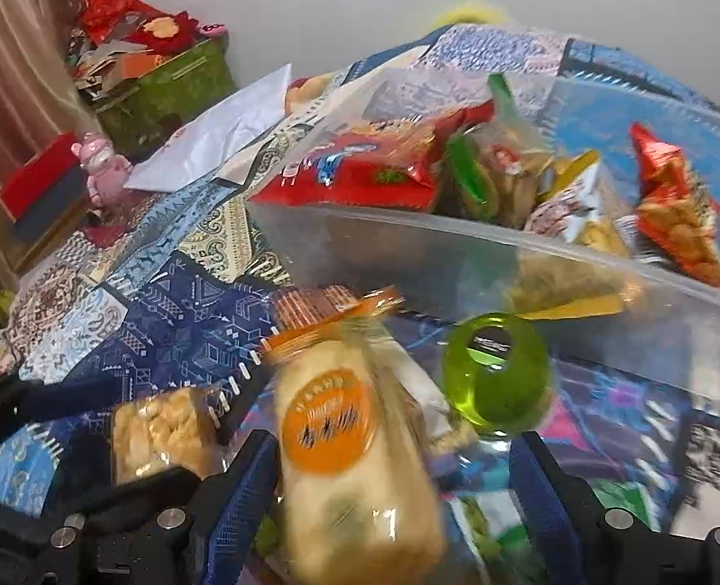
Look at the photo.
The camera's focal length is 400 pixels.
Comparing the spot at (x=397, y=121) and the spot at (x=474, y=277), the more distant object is the spot at (x=397, y=121).
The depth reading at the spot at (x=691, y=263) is 143 mm.
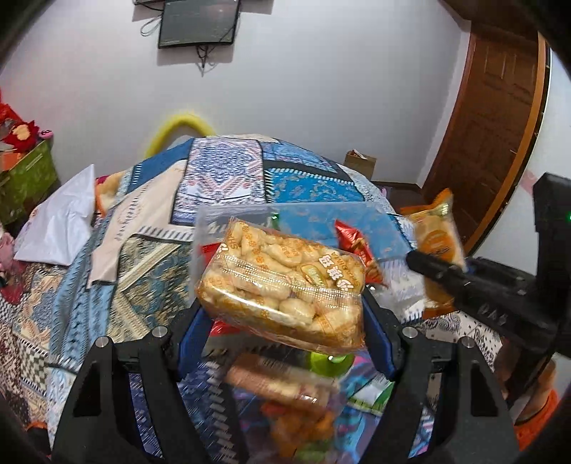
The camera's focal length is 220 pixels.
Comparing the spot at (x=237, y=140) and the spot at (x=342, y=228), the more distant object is the spot at (x=237, y=140).
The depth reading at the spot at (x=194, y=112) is 1025 mm.
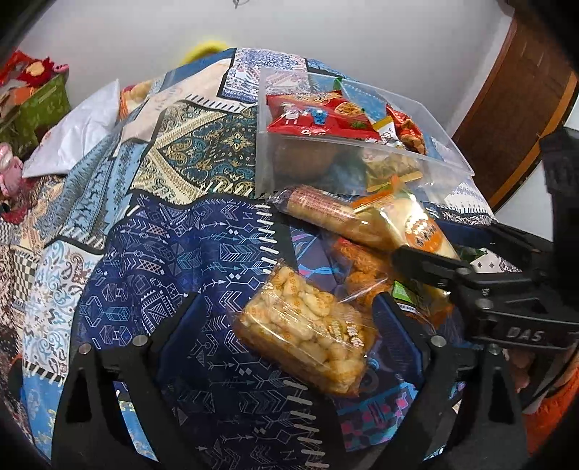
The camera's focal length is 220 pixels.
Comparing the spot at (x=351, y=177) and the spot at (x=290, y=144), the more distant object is the spot at (x=351, y=177).
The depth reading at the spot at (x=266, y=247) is 172 mm.
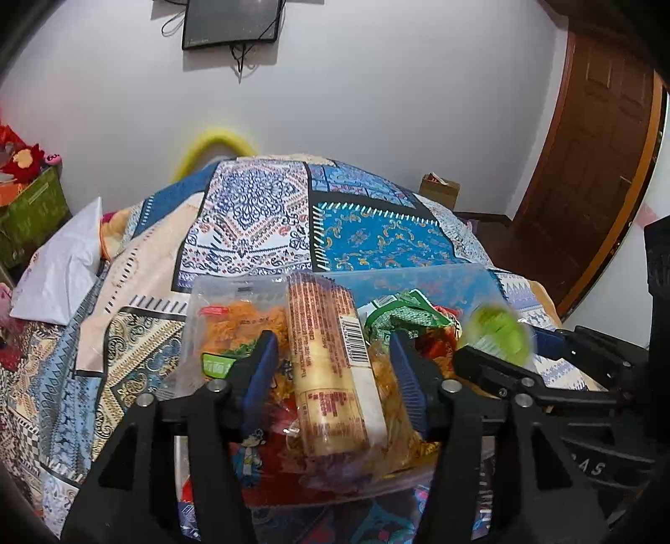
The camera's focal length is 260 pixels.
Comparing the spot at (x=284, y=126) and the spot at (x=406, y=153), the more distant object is the spot at (x=406, y=153).
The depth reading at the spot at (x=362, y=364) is 125 mm.
